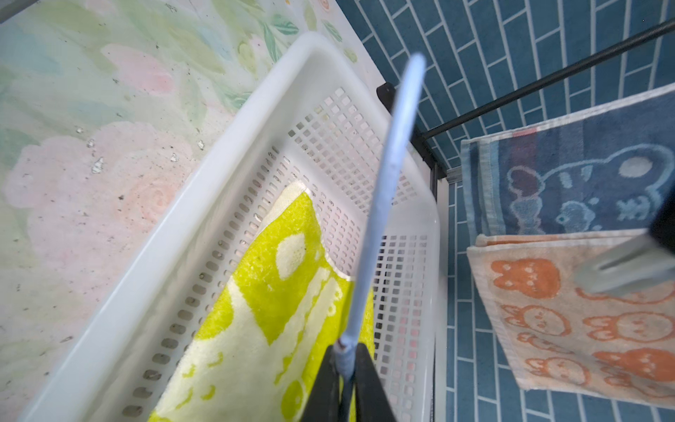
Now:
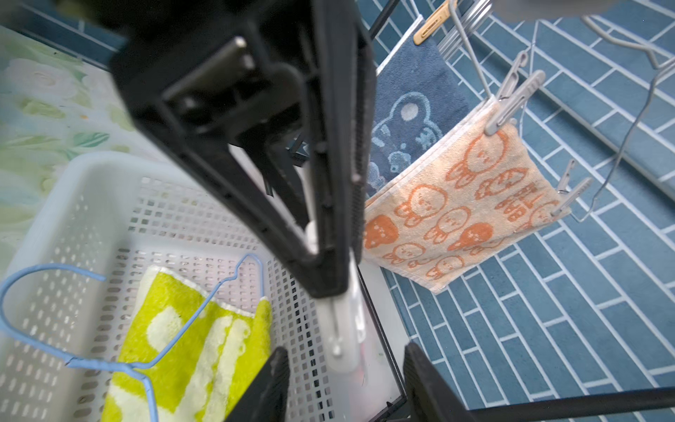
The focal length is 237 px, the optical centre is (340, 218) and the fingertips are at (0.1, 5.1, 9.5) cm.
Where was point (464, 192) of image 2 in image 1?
out of view
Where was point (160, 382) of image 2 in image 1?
[269, 306]
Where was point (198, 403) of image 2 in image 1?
[288, 348]
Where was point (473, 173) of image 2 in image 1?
out of view
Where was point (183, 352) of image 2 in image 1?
[293, 287]
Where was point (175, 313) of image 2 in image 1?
[303, 243]
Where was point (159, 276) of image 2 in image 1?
[303, 196]
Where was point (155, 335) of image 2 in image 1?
[283, 256]
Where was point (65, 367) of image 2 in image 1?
[207, 238]
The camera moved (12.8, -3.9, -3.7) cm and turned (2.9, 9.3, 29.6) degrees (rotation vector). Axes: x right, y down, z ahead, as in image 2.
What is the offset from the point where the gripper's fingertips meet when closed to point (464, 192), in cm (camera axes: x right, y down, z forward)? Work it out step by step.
Same point in image 1: out of view, so can't triangulate
Estimated depth ≈ 29.5 cm
Right of the camera ≈ 15.4 cm
Down from the camera ≈ -3.0 cm
Offset = (right, down, depth) - fingertips = (15.4, -3.0, 29.5) - (0.1, 5.1, 9.5) = (15.3, -8.1, 20.0) cm
If I closed now, would that point be between the fingertips? no
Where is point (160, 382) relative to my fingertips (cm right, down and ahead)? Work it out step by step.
Same point in image 1: (269, 306)
Lens distortion: small
Without the rotation = (269, 306) rotated by (-2.9, -9.3, -29.6) degrees = (286, 360)
Shift in x = 286 - 160 = 126 px
Pixels from centre = 286 - 340 = -54 px
Depth = (focal length * move right - pixels from centre * move ahead) / shift = (237 * 12.8 - (-54) * (-3.7)) / 126 = (3033.6 - 199.8) / 126 = 2833.8 / 126 = 22.5 cm
Right of the camera ≈ -17.3 cm
Down from the camera ≈ 14.5 cm
Offset = (right, down, depth) - fingertips = (-17.3, 14.5, 22.5) - (0.1, 5.1, 9.5) = (-17.4, 9.4, 13.0) cm
If I closed now, would that point be between the fingertips? no
